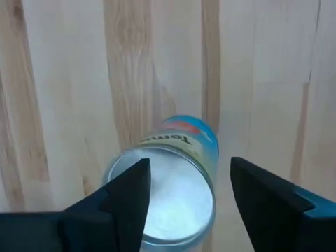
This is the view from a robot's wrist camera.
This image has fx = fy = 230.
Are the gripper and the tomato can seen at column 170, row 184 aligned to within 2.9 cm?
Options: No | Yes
Yes
